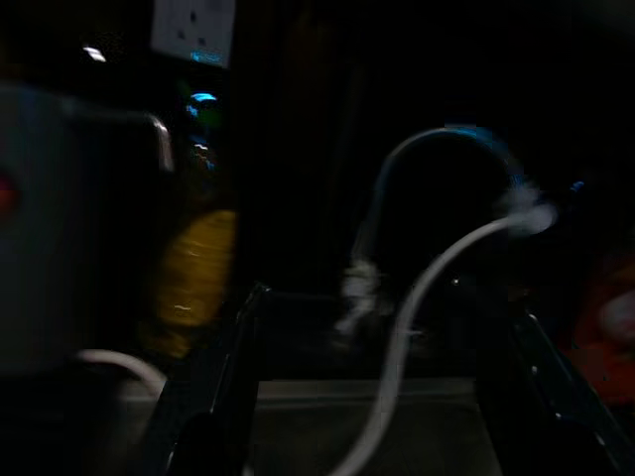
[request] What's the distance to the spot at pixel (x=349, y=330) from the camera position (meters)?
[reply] 0.448 m
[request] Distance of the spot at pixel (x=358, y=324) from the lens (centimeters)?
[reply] 45.9 cm
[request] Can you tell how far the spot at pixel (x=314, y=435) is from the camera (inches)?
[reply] 17.3 in
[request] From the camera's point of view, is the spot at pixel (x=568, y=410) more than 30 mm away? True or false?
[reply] True
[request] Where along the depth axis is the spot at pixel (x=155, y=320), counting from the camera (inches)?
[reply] 16.4 in
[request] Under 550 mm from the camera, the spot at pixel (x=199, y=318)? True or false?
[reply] True
